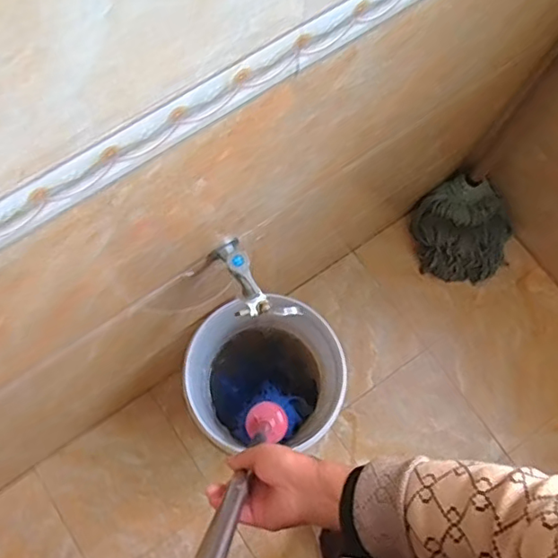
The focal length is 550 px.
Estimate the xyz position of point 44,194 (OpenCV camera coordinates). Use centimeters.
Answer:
(-17.6, -6.4, 41.4)

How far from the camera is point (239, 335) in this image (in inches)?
47.52

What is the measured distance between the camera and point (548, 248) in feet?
4.226

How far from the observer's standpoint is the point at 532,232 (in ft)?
4.278

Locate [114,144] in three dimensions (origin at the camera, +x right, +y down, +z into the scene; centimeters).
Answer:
(-12.3, -10.0, 41.3)

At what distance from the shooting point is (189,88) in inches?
16.30

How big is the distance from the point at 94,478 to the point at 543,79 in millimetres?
1219

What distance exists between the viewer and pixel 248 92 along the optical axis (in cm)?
47.5

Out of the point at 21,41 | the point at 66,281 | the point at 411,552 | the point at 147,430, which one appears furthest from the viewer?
the point at 147,430

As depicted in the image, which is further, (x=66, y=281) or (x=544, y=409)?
(x=544, y=409)

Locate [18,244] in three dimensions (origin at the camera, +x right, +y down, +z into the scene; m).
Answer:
(-0.214, -0.028, 0.454)

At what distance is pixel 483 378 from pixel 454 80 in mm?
773

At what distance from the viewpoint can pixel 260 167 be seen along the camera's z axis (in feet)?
2.060

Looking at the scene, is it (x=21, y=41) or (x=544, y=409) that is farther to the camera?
(x=544, y=409)

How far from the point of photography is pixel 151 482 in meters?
1.207

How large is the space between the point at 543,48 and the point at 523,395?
757 mm

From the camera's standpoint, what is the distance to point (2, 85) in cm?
30.7

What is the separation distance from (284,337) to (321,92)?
2.393 ft

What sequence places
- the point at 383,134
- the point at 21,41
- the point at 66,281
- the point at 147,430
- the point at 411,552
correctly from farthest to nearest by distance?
1. the point at 147,430
2. the point at 383,134
3. the point at 66,281
4. the point at 411,552
5. the point at 21,41

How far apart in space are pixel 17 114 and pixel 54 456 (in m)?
1.044

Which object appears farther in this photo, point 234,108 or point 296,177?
point 296,177

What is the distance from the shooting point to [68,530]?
1.172 metres

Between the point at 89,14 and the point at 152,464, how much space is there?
3.556 feet
